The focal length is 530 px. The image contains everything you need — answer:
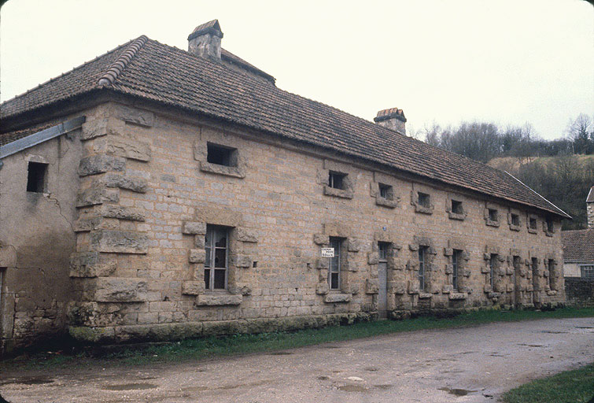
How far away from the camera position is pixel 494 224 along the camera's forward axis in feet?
73.8

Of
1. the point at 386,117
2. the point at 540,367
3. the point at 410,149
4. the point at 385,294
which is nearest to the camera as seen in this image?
the point at 540,367

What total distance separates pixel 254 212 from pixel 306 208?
1.90 m

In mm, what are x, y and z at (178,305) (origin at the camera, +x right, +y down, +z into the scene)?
(-2447, 2161, 10906)

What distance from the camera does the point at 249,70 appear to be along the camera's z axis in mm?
23078

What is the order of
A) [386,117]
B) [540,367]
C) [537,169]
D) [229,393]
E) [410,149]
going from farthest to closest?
[537,169] → [386,117] → [410,149] → [540,367] → [229,393]

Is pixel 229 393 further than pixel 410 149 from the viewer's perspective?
No

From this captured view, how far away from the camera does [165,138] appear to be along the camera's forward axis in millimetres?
11203

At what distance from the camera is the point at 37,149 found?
10.1 metres

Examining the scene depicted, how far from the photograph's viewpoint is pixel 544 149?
261ft

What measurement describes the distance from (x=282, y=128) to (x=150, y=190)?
13.9ft

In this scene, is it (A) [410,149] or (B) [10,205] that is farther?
(A) [410,149]

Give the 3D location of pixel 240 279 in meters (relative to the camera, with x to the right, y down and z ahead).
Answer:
(-1.31, 1.79, 12.18)

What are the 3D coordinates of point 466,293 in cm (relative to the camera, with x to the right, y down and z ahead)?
(647, 354, 2012)

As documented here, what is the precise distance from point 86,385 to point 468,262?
53.7ft

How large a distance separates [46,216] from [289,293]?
19.9 ft

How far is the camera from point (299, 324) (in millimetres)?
13398

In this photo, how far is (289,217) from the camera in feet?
44.8

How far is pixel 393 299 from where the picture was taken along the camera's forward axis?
55.4 feet

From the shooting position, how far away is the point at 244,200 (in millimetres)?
12570

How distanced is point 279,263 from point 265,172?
90.6 inches

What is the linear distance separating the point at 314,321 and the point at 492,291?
37.3ft

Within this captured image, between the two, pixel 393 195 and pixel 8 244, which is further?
pixel 393 195
